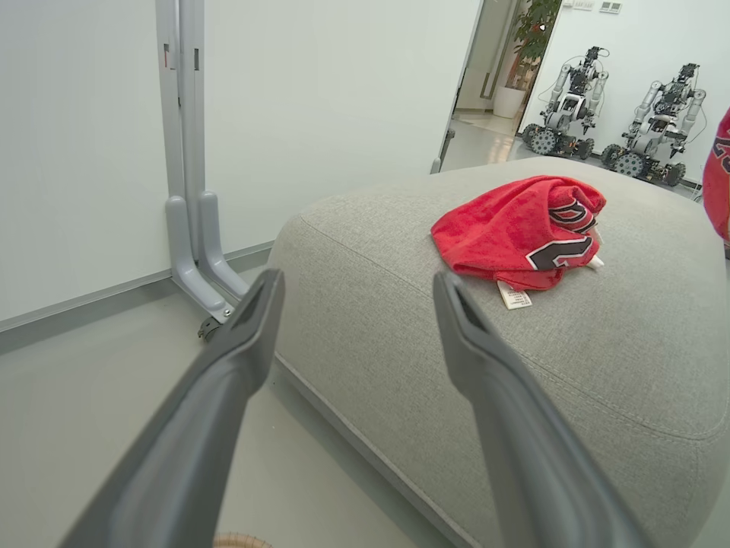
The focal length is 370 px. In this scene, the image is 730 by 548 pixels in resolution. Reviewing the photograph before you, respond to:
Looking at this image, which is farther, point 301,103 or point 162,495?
point 301,103

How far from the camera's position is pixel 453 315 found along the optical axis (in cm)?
9.1

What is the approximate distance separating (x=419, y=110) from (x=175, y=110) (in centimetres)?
80.7

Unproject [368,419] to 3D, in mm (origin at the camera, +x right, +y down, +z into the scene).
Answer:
(4, 176, 455)

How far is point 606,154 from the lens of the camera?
10.765 ft

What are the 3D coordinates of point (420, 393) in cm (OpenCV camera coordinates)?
(5.6, 12.2, 38.5)

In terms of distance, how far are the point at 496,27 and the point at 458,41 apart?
3.871m

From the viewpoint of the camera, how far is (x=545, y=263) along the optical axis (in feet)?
1.186

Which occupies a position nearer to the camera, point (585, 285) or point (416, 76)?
point (585, 285)

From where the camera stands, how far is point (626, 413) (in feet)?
1.001

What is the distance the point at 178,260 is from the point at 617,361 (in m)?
0.741

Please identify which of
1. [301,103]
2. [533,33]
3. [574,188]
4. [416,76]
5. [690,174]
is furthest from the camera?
[533,33]

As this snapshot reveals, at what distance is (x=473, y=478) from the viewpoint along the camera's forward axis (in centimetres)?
36.6

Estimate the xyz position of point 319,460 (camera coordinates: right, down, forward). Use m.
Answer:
(-0.068, 0.277, 0.557)

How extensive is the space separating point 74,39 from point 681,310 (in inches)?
33.11

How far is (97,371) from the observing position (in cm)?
60.2

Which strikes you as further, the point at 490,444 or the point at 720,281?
the point at 720,281

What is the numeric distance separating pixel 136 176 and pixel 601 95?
401.9 centimetres

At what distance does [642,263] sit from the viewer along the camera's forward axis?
485 millimetres

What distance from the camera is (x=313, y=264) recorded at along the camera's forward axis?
0.470 metres

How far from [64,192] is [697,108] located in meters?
4.056

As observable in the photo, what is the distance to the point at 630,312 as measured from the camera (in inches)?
15.11

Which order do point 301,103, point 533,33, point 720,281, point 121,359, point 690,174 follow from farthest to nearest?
point 533,33, point 690,174, point 301,103, point 121,359, point 720,281
